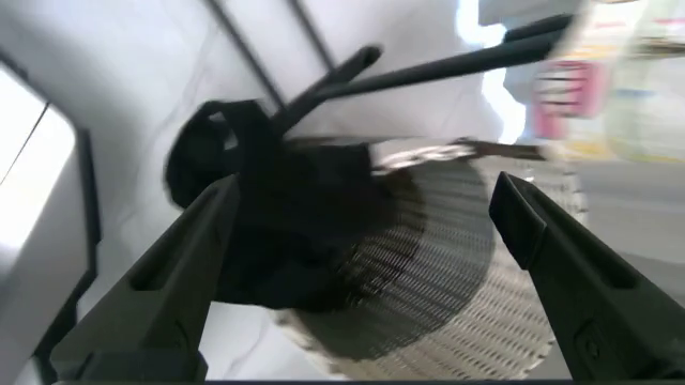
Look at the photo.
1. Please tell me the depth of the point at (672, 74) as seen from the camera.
16.5 centimeters.
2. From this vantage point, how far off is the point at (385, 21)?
78.9 centimeters.
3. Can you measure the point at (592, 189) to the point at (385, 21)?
80.4 centimeters.
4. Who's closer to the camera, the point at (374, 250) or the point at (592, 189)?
The point at (374, 250).
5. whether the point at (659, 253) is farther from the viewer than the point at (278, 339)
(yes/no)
Yes.
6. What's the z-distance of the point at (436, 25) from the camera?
86.2 centimeters.
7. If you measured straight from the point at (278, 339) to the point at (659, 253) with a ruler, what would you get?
107.4 centimeters.
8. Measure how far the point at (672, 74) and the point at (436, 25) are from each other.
78.7 centimeters.
